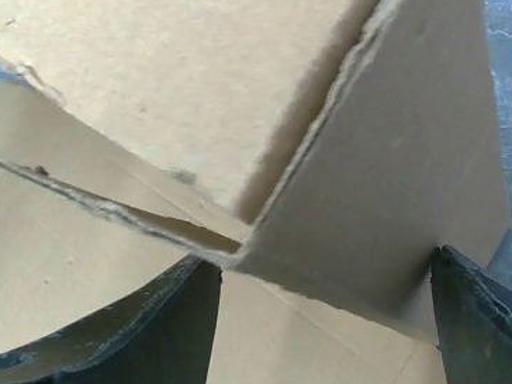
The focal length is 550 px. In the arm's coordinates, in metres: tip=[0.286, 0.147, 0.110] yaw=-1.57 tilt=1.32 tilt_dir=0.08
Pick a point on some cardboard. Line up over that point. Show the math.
Cardboard: pixel (284, 58)
Where the gripper would land: (323, 259)
Offset right in the picture ≈ 0.019 m (measured parallel to the ground, though from here the point appears left of the landing spot)
Offset up in the picture ≈ 0.003 m
Picture right, in the arm's axes = (cos(yaw), sin(yaw)) = (cos(-1.57), sin(-1.57)) = (0.001, -1.000)
Picture up, in the arm's axes = (-sin(yaw), cos(yaw)) = (1.000, 0.001)
Move = offset right * picture right + offset up * picture up = 0.019 * (0.001, -1.000) + 0.003 * (1.000, 0.001) = (0.003, -0.019) m
Target = tip + move = (0.286, 0.147) + (0.003, -0.019) = (0.289, 0.128) m
Distance to move = sqrt(0.003^2 + (-0.019)^2) = 0.019 m
Already lined up (within 0.02 m)? 0.019 < 0.02, so yes
